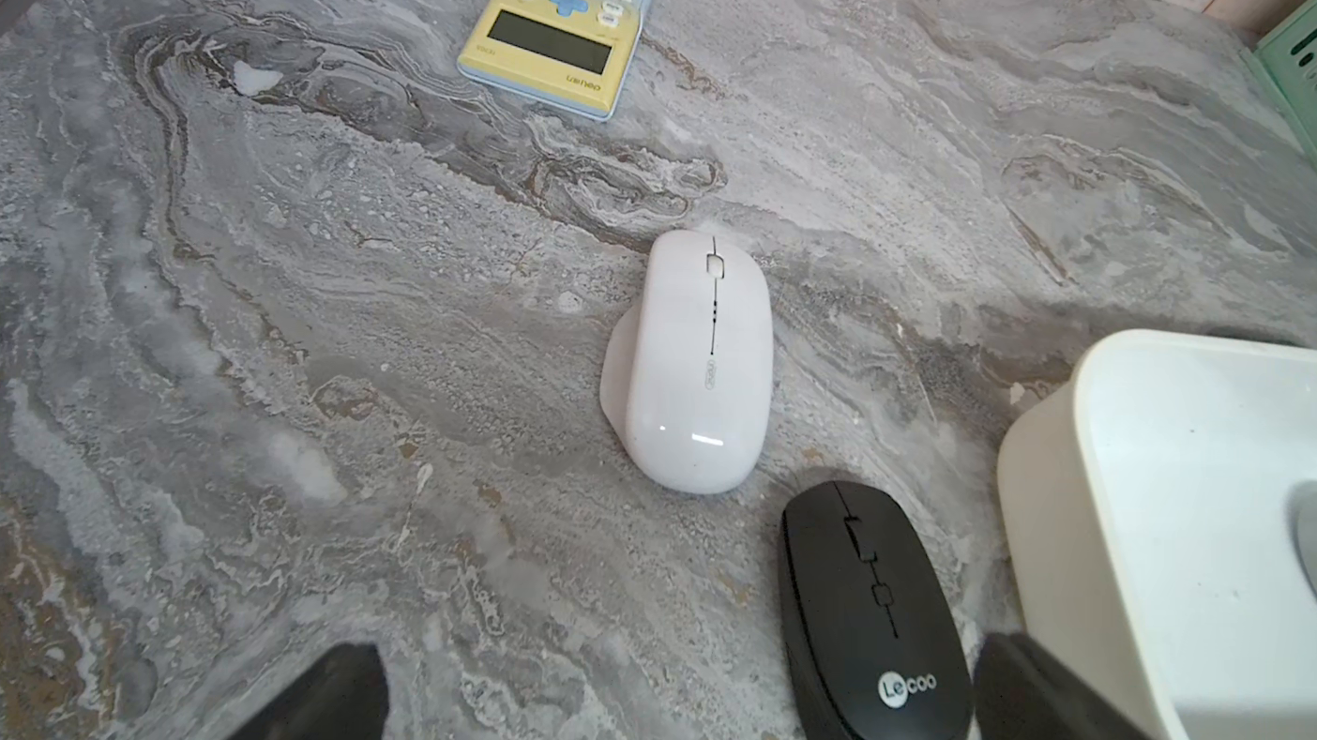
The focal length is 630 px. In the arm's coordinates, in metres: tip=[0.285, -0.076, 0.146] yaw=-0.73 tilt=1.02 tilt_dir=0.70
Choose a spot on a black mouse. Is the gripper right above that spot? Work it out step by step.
Black mouse: at (879, 674)
Going straight down, the gripper lands at: (592, 682)
Error right in the picture: about 0.089 m
Error up in the picture: about 0.001 m
Picture right, in the arm's axes = (cos(yaw), sin(yaw)) = (cos(-0.73), sin(-0.73)) = (0.745, -0.667)
Picture up, in the arm's axes = (-sin(yaw), cos(yaw)) = (0.667, 0.745)
Move = error right * picture right + error up * picture up = 0.089 * (0.745, -0.667) + 0.001 * (0.667, 0.745) = (0.067, -0.059) m
Target = tip + move = (0.285, -0.076) + (0.067, -0.059) = (0.352, -0.135) m
Distance to move = sqrt(0.067^2 + (-0.059)^2) = 0.089 m
Lined up (within 0.02 m)? 0.089 >= 0.02, so no
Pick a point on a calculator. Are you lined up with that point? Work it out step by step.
Calculator: at (554, 37)
Going straight down, the gripper lands at: (592, 682)
Error right in the picture: about -0.040 m
Error up in the picture: about 0.269 m
Picture right, in the arm's axes = (cos(yaw), sin(yaw)) = (cos(-0.73), sin(-0.73)) = (0.745, -0.667)
Picture up, in the arm's axes = (-sin(yaw), cos(yaw)) = (0.667, 0.745)
Move = error right * picture right + error up * picture up = -0.040 * (0.745, -0.667) + 0.269 * (0.667, 0.745) = (0.150, 0.227) m
Target = tip + move = (0.285, -0.076) + (0.150, 0.227) = (0.435, 0.151) m
Distance to move = sqrt(0.150^2 + 0.227^2) = 0.272 m
Lined up (within 0.02 m)? 0.272 >= 0.02, so no
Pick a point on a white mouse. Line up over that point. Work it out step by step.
White mouse: at (686, 373)
Going straight down, the gripper lands at: (592, 682)
Error right in the picture: about 0.026 m
Error up in the picture: about 0.094 m
Picture right, in the arm's axes = (cos(yaw), sin(yaw)) = (cos(-0.73), sin(-0.73)) = (0.745, -0.667)
Picture up, in the arm's axes = (-sin(yaw), cos(yaw)) = (0.667, 0.745)
Move = error right * picture right + error up * picture up = 0.026 * (0.745, -0.667) + 0.094 * (0.667, 0.745) = (0.082, 0.053) m
Target = tip + move = (0.285, -0.076) + (0.082, 0.053) = (0.367, -0.023) m
Distance to move = sqrt(0.082^2 + 0.053^2) = 0.098 m
Lined up before moving (within 0.02 m)? 0.098 >= 0.02, so no
